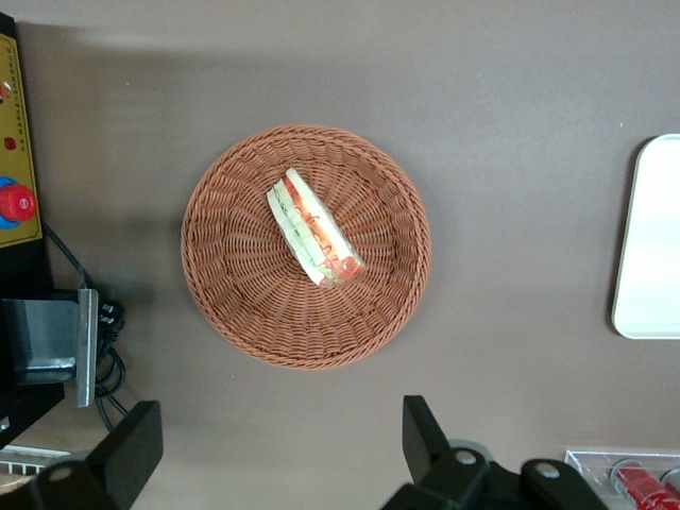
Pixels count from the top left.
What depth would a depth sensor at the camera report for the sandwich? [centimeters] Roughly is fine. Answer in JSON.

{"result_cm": 43}

